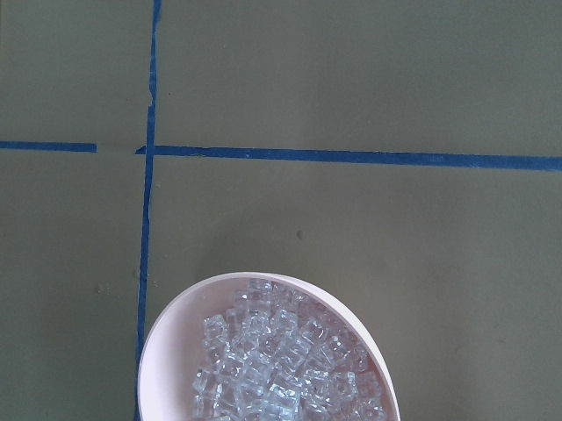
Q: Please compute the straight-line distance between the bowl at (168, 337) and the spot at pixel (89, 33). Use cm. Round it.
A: 35 centimeters
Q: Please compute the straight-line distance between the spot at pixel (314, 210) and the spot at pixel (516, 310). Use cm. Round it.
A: 18 centimeters
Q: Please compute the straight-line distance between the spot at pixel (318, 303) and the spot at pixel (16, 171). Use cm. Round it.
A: 42 centimeters
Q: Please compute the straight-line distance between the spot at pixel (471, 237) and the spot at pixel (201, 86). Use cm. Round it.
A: 28 centimeters
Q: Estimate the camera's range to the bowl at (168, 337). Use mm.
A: 336 millimeters
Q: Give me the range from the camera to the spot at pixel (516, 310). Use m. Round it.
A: 0.31 meters
